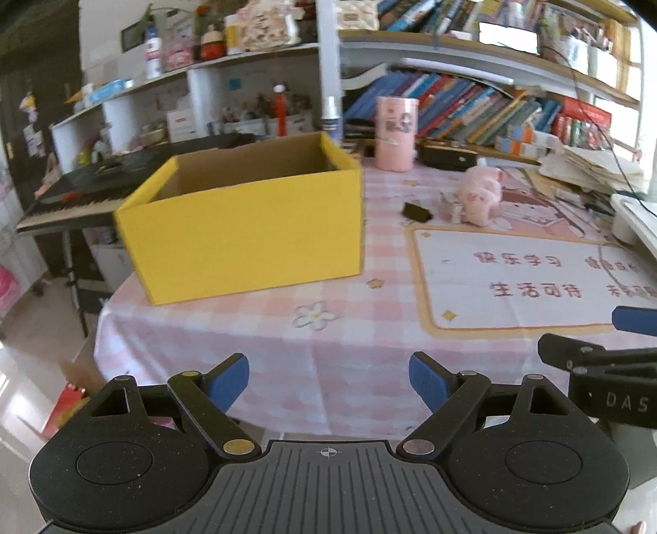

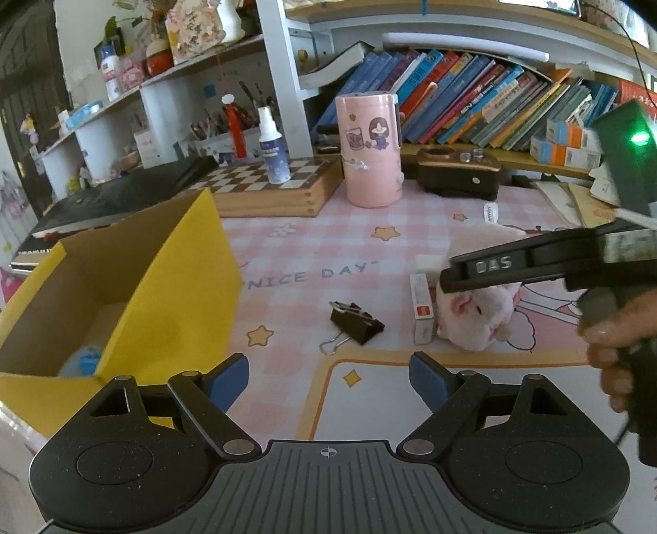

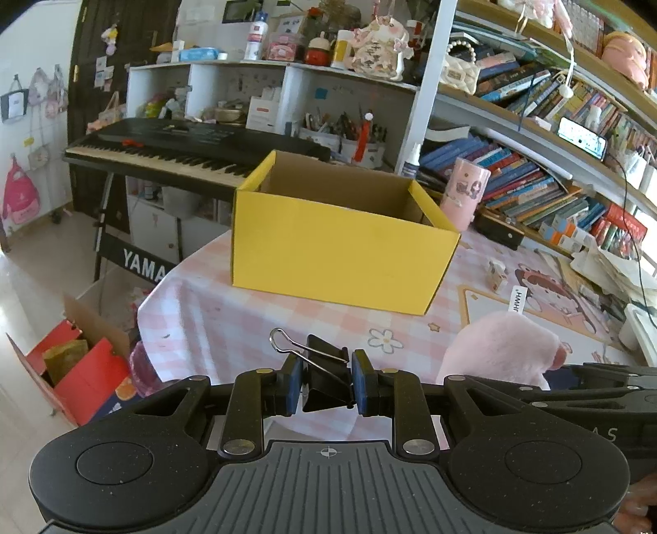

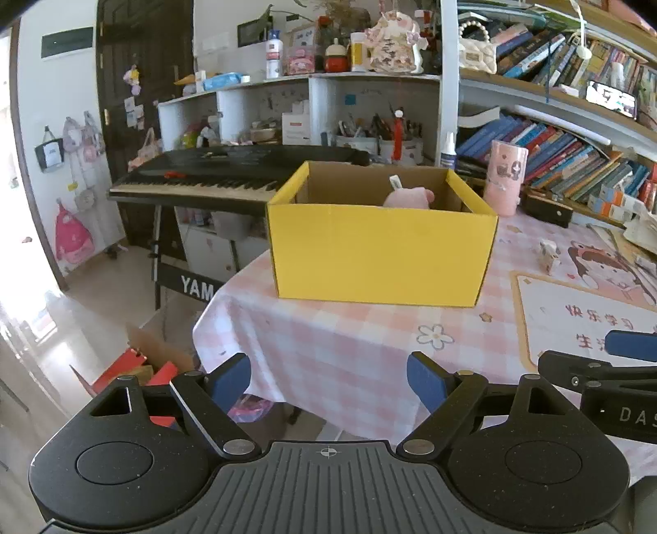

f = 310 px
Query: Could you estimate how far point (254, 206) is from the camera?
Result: Approximately 64.5 centimeters
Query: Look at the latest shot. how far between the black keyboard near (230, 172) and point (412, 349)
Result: Approximately 72.3 centimeters
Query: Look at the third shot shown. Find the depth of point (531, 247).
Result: Approximately 73.6 centimeters
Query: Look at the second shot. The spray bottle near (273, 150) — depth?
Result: Approximately 39.6 centimeters
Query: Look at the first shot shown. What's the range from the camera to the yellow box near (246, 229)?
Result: Approximately 26.9 centimeters
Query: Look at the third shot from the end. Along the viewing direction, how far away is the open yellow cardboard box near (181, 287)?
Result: Approximately 19.9 centimeters
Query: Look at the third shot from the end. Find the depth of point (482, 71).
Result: Approximately 39.5 centimeters
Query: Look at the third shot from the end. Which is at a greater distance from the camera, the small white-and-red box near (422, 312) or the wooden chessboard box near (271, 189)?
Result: The wooden chessboard box
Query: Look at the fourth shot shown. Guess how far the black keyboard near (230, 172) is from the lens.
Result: Approximately 78.9 centimeters
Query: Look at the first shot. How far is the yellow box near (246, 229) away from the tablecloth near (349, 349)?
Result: Approximately 14.1 centimeters
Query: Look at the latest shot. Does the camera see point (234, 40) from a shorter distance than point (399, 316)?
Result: No
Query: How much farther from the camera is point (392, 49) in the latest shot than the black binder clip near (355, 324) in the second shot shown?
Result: 33.4 centimeters
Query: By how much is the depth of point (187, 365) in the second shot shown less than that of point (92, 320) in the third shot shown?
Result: 53.9 centimeters
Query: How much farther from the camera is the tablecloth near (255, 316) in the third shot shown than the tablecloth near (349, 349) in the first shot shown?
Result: 6.2 centimeters
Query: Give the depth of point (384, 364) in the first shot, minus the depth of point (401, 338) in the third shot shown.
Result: -6.8 centimeters
